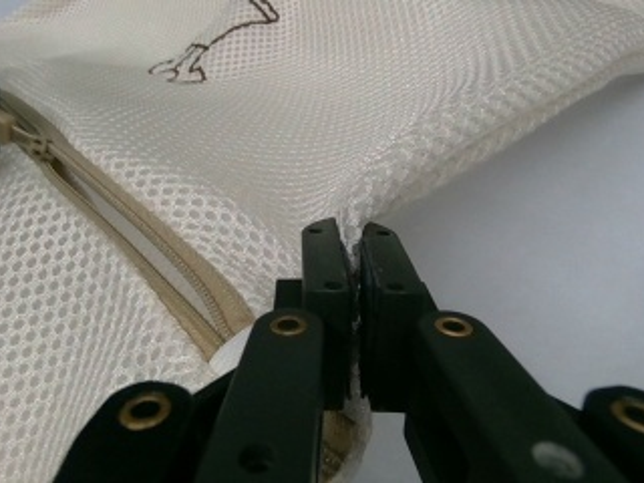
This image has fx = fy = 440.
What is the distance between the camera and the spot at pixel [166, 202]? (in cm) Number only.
11.1
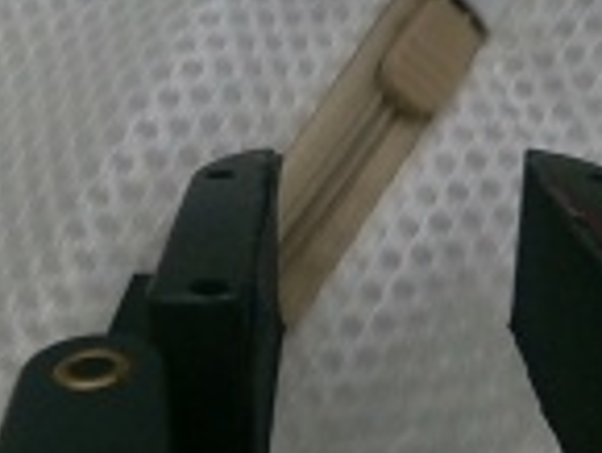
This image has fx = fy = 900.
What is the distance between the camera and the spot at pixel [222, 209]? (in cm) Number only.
8.7
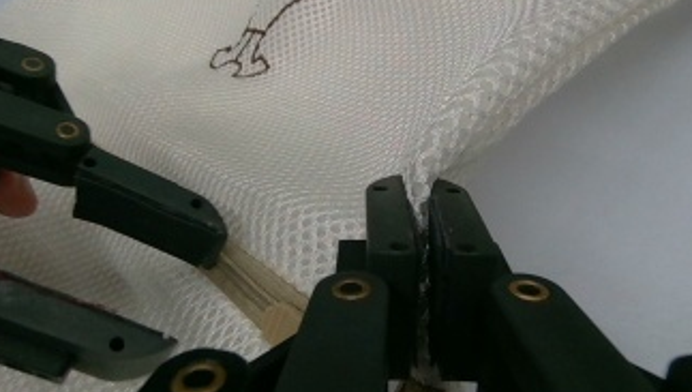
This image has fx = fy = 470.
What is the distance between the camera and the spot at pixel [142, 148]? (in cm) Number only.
21.9
